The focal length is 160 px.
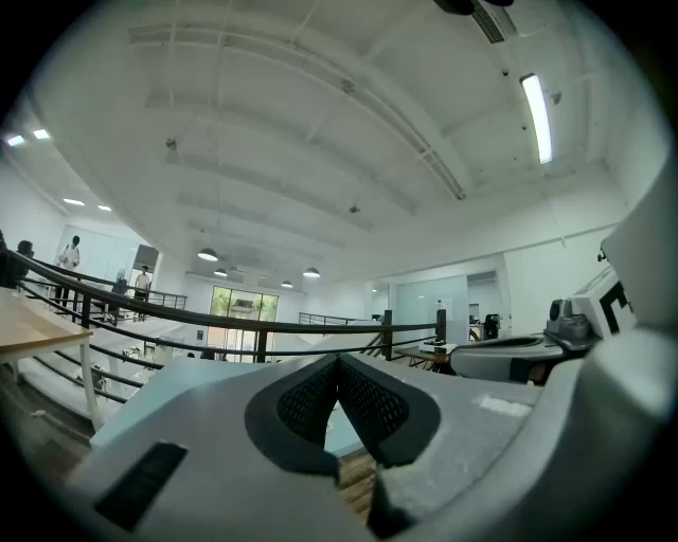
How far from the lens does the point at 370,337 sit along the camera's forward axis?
3.476m

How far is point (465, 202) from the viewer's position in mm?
2816

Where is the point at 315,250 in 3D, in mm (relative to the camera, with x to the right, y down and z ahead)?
(-965, -817, 6393)

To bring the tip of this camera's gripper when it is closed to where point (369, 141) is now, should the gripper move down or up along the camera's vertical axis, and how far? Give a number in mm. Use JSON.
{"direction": "up", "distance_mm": 2208}

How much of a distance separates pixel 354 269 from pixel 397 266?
1.640 metres

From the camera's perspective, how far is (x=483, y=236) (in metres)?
2.458

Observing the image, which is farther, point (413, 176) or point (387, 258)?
point (387, 258)

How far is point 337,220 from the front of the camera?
4640mm

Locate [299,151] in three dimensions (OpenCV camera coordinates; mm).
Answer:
(-729, -2185, 2498)

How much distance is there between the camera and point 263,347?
1041mm

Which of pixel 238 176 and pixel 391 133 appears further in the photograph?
pixel 238 176

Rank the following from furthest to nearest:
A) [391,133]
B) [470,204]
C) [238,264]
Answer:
[238,264]
[470,204]
[391,133]

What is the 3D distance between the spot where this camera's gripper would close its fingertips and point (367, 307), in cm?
510.3

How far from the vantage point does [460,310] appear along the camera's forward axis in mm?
4002

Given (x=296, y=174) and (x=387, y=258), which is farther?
(x=387, y=258)

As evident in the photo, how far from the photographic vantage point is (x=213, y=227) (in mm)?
4670

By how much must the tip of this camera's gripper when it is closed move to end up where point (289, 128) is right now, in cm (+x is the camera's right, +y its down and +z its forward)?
(-81.8, -239.7, 194.6)

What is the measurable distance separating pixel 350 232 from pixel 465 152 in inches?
149.73

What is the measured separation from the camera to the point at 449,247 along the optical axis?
117.83 inches

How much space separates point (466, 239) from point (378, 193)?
6.820ft

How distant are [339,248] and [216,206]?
4.306m

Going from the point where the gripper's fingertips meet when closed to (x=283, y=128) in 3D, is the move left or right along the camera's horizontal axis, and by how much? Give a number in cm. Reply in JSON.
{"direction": "left", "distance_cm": 92.3}

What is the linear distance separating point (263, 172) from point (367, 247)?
11.667ft

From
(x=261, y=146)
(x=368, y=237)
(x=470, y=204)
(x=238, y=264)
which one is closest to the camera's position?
(x=261, y=146)

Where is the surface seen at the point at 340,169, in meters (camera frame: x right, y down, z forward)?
(0.031, -1.919, 2.747)

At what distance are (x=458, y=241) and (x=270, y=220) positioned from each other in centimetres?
505.6

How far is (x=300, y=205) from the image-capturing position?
13.403 ft
